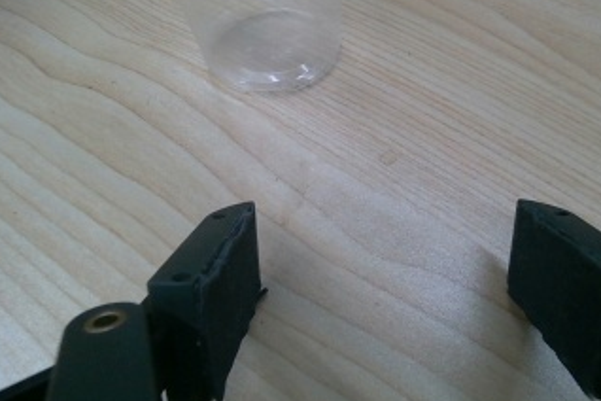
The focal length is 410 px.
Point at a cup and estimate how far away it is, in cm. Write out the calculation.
Pixel: (261, 14)
Edge pixels: (193, 31), (341, 31)
Size in the image = 341 - 193 = 148 px
True size: about 4.8 cm
Distance = focal length * true size / size in the image = 410 * 4.8 / 148 = 13.3 cm
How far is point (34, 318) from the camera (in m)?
0.102
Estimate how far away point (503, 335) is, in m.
0.101
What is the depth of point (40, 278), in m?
0.107
